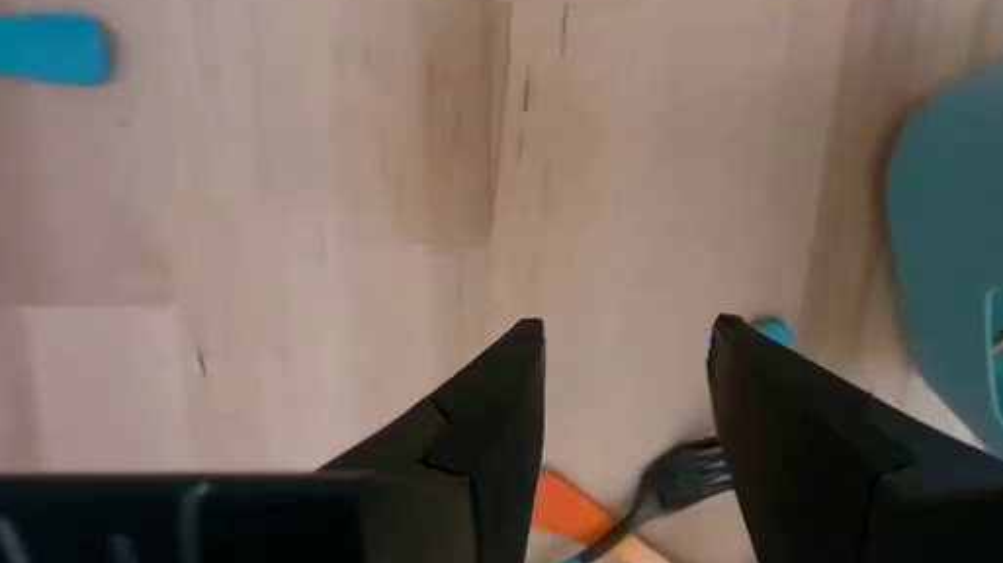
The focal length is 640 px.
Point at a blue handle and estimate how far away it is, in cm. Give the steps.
Location: (28, 45)
Opposite edges: (31, 14), (31, 79)
Size in the image = 79 - 14 = 65 px
Actual size ~ 1.6 cm
Depth = focal length * actual size / size in the image = 640 * 1.6 / 65 = 15.8 cm
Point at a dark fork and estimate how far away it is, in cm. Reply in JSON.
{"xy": [685, 476], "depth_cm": 23.1}
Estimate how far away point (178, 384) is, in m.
0.192
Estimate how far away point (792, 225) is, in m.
0.218
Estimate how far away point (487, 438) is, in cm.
6.5
